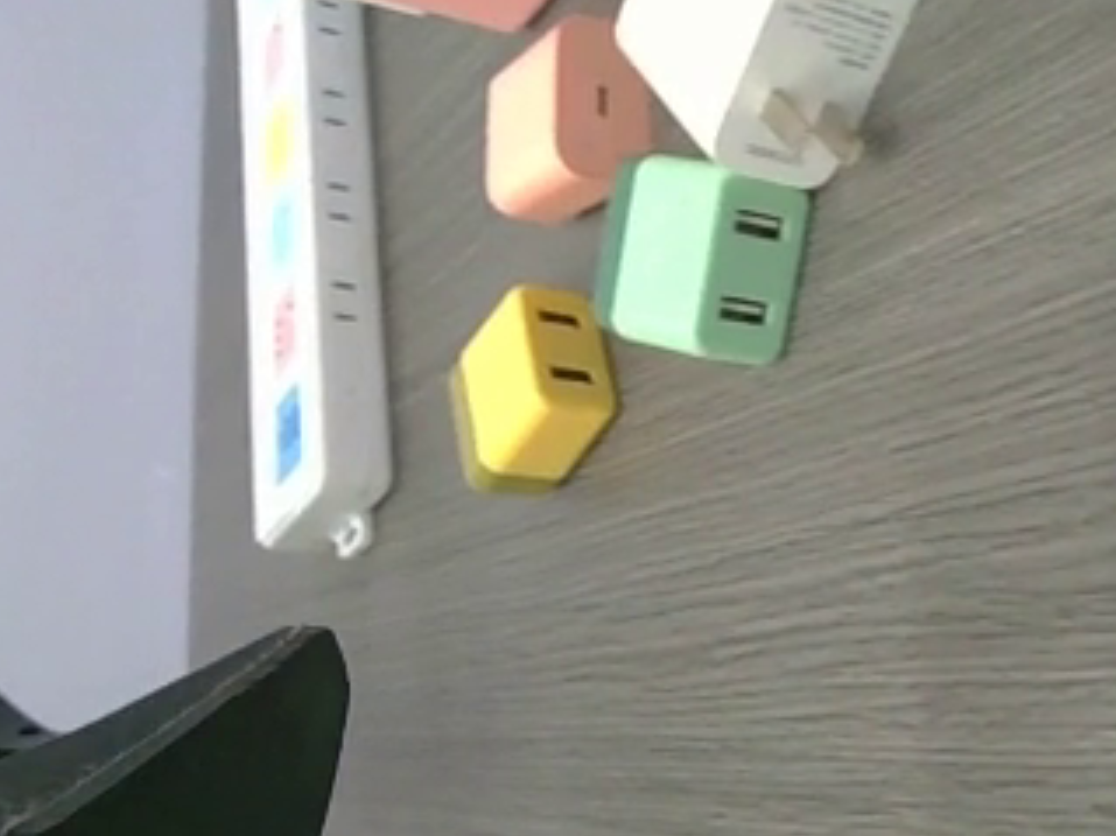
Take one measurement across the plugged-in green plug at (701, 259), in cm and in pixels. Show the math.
Physical size ≈ 3.8 cm
Edge pixels: (684, 350), (719, 164)
Apparent size = √((719 − 684)² + (350 − 164)²) = 189 px
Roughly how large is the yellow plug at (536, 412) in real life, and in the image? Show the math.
Physical size ≈ 5.3 cm
Edge pixels: (522, 287), (545, 489)
Apparent size = √((545 − 522)² + (489 − 287)²) = 203 px
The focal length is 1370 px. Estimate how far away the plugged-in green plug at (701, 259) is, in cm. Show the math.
Distance = focal length × physical size ÷ apparent size = 1370 × 3.8 ÷ 189 = 27.5 cm
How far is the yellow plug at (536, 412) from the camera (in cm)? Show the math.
Distance = focal length × physical size ÷ apparent size = 1370 × 5.3 ÷ 203 = 35.8 cm
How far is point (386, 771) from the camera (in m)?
0.472
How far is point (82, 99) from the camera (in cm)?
81.7
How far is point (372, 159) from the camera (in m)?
0.520
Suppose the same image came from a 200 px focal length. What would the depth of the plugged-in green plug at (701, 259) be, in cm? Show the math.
Distance = focal length × physical size ÷ apparent size = 200 × 3.8 ÷ 189 = 4.0 cm
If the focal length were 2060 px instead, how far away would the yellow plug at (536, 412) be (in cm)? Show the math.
Distance = focal length × physical size ÷ apparent size = 2060 × 5.3 ÷ 203 = 53.8 cm
